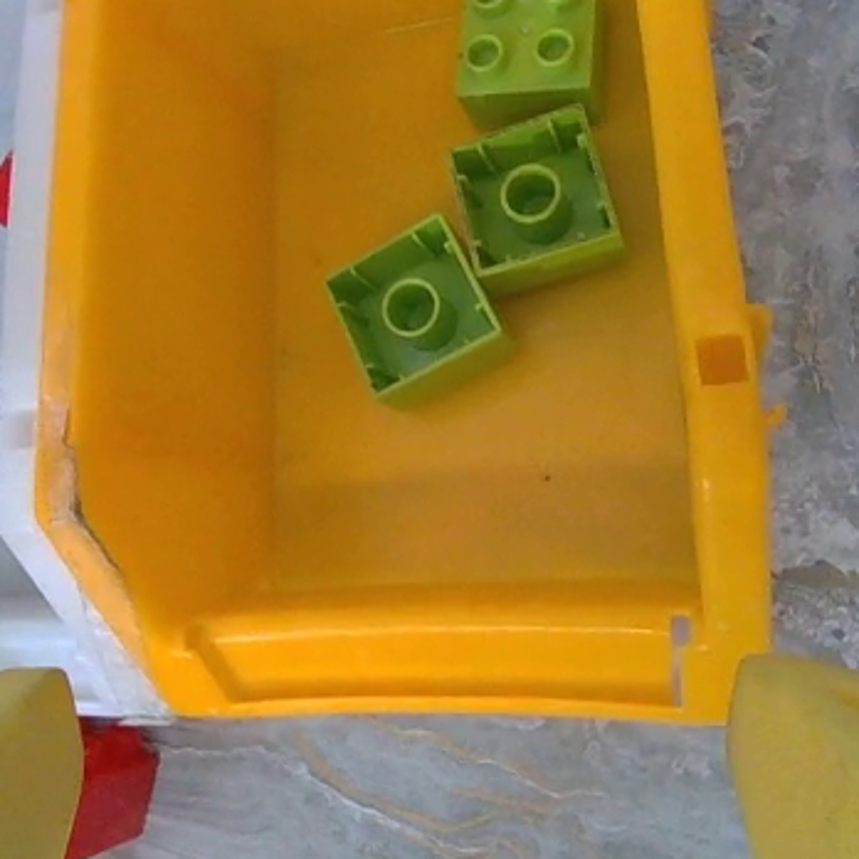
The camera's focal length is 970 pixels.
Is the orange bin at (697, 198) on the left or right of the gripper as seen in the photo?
right
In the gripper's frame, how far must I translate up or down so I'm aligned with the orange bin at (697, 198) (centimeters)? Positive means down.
-3.0
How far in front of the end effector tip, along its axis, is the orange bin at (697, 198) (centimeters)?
7.0
